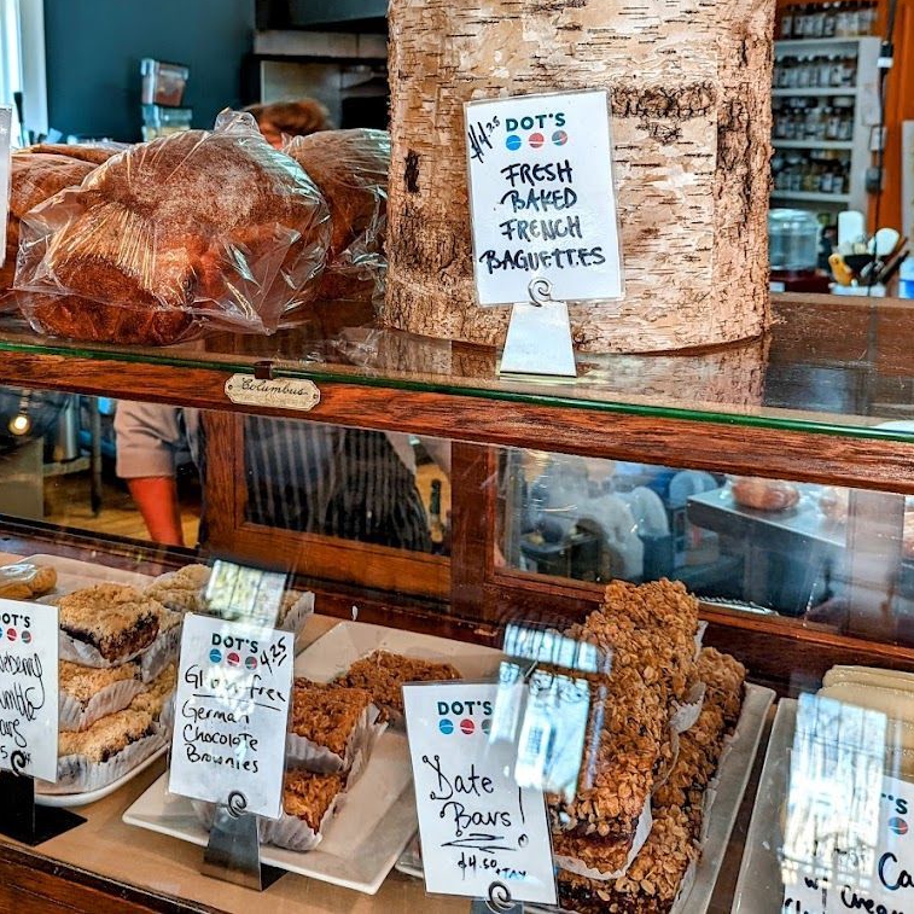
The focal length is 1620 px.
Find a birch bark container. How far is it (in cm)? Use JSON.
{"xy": [653, 131], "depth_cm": 100.2}
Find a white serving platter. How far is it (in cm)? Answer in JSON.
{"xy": [373, 787], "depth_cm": 118.8}
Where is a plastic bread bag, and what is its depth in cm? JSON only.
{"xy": [175, 242], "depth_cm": 113.7}
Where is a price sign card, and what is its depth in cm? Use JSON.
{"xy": [475, 799], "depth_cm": 107.5}
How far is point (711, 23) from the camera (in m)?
1.00
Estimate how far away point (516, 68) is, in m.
1.01
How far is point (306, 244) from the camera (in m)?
1.21
